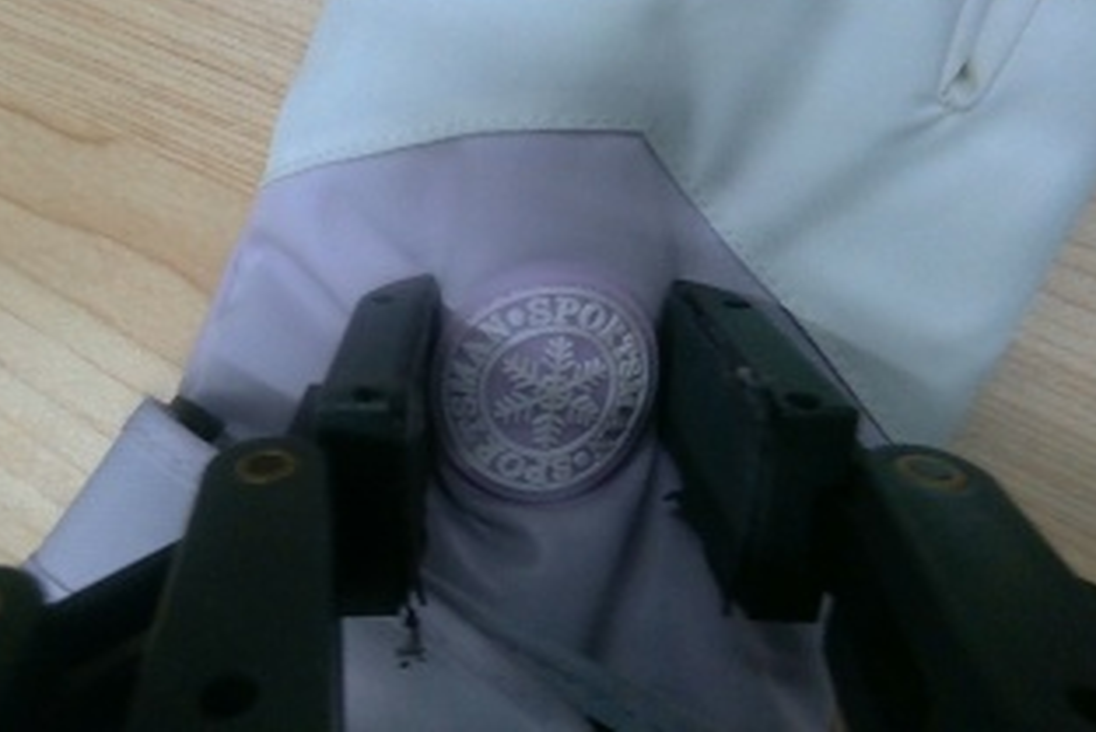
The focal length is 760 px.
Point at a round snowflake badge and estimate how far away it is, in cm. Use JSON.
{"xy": [544, 376], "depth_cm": 9.0}
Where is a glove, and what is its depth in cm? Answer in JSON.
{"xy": [772, 92], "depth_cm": 10.2}
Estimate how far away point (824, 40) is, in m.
0.104
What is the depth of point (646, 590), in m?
0.094
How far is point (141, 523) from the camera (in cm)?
9.2
